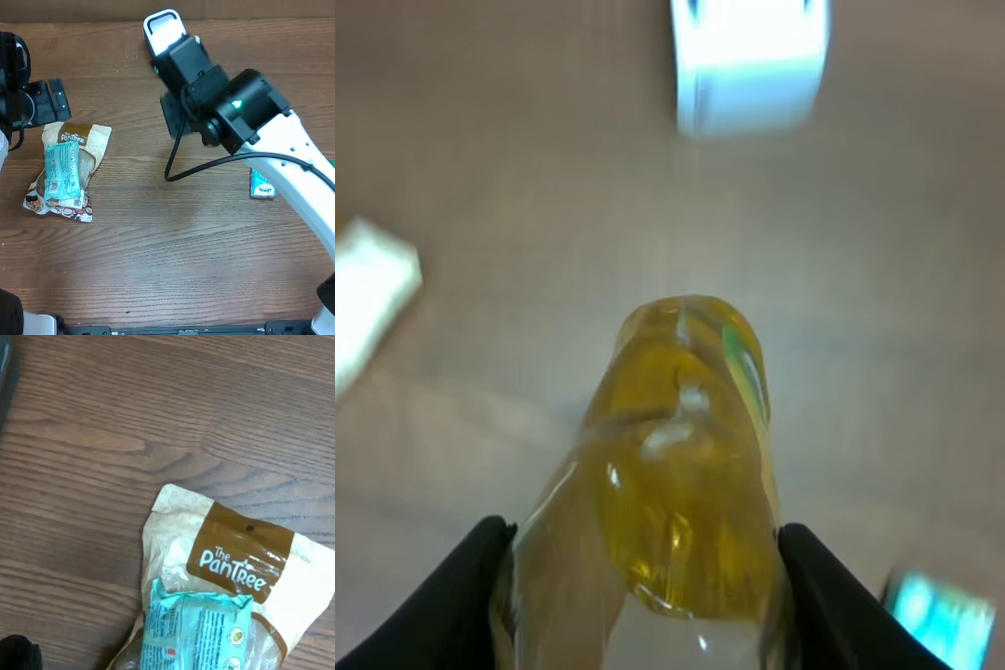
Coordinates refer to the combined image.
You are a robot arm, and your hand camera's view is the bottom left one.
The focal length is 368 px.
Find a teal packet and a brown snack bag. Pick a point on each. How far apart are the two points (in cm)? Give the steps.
Teal packet: at (191, 655), depth: about 24.2 cm
Brown snack bag: at (242, 567), depth: about 26.9 cm
Offset in the image plane: about 6.6 cm
Depth offset = 26.9 - 24.2 = 2.7 cm
Straight-line distance = sqrt(offset in the image plane^2 + depth offset^2) = sqrt(6.6^2 + 2.7^2) = 7.1 cm
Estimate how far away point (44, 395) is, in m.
0.31
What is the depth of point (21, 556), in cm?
29.6
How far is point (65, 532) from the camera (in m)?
0.30
